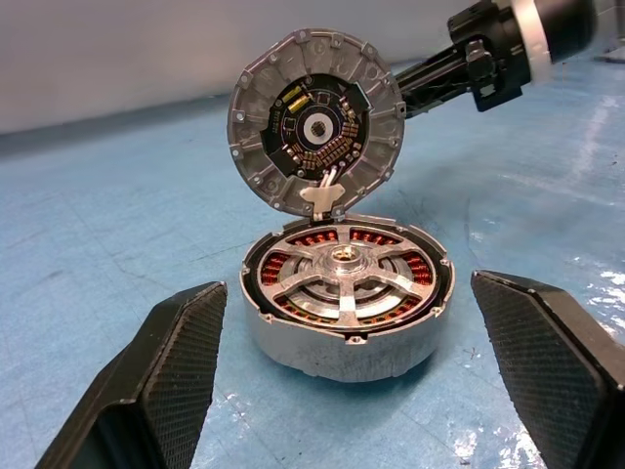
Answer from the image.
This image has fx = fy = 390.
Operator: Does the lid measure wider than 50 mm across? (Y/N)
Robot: Y
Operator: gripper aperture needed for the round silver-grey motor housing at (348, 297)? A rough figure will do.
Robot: approximately 88 mm
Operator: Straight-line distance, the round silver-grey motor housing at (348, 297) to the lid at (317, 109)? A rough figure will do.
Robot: approximately 96 mm
